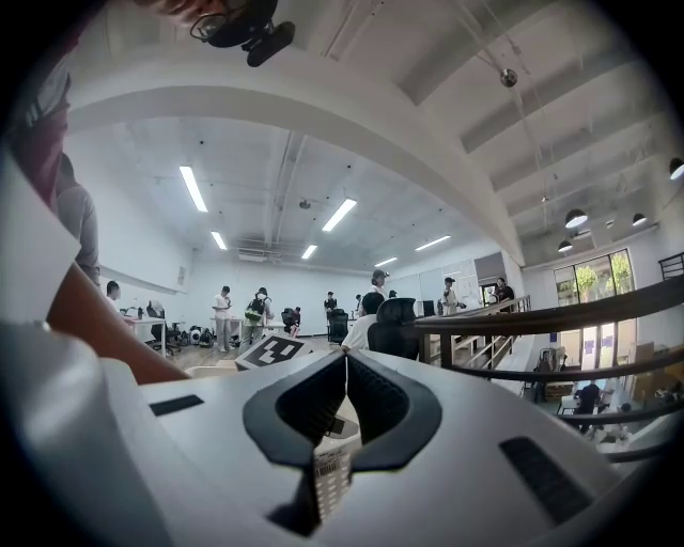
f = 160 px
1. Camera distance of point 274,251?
Point 274,251 sits 5.22 m from the camera.
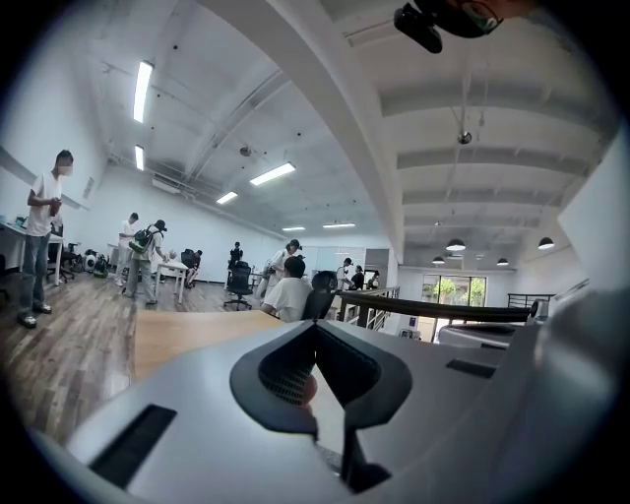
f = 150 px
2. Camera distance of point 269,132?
Point 269,132 sits 2.45 m from the camera.
